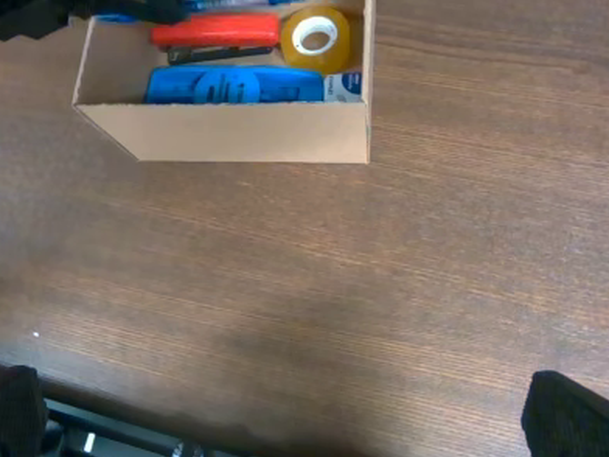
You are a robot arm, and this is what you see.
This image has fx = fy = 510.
Grasp planning: width of the close tape roll? Give it in inches. Roughly is fine. Reply in plain English.
My estimate is 2 inches.
How far into the scene is the close tape roll, counting from the camera? Give it in inches. Roughly is fine. Reply in plain English.
About 16 inches.
